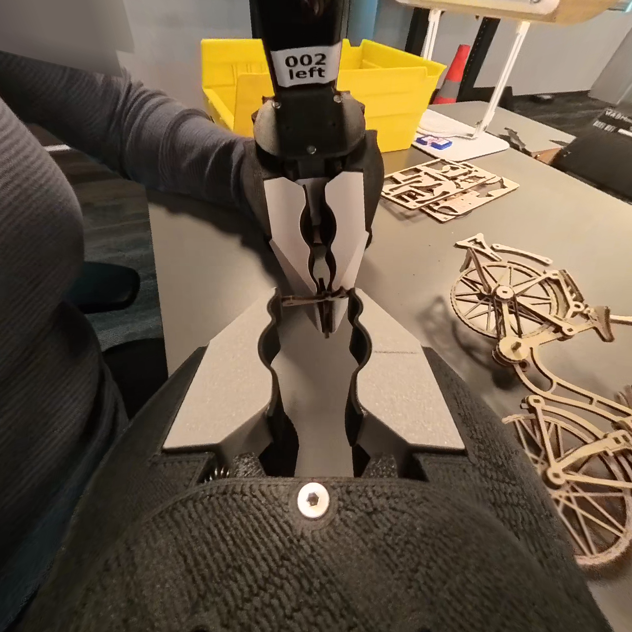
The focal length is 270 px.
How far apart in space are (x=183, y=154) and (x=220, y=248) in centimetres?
10.8

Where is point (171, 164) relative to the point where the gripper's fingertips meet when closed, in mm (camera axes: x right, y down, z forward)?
(-152, -146, 126)

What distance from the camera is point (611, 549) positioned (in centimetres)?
12.4

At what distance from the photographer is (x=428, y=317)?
219mm

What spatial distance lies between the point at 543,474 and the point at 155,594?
18.3cm

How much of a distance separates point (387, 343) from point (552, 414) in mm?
149

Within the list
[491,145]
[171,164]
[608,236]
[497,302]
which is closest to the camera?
[497,302]

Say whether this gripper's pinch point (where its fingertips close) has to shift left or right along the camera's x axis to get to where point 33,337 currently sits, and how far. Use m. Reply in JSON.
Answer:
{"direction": "left", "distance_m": 0.176}

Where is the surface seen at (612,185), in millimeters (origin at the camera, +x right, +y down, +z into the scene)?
(481, -211, 431)

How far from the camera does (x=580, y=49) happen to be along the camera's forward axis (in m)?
3.049

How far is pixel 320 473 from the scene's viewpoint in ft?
0.483

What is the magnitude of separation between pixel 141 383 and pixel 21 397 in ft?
0.417

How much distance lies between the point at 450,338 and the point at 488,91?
2007 mm

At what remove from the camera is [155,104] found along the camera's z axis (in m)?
0.274

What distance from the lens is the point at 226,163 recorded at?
0.258 meters

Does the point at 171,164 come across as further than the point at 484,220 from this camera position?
No

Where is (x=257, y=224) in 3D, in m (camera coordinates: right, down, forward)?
(-0.064, -0.100, 0.289)

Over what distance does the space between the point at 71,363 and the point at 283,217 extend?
18.4 cm

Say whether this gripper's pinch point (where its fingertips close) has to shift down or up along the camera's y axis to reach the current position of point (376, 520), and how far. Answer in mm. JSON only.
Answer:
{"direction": "down", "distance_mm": 50}

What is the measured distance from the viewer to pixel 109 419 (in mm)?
210

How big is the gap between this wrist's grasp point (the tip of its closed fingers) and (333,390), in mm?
69

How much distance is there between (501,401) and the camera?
17.7 cm

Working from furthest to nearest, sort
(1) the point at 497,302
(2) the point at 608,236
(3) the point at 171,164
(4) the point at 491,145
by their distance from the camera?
(4) the point at 491,145 → (2) the point at 608,236 → (3) the point at 171,164 → (1) the point at 497,302

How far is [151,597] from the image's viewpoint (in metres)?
0.040

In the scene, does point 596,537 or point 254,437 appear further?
point 596,537

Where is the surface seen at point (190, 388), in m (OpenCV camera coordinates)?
(-0.037, 0.022, 0.078)

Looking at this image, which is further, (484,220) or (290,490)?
(484,220)
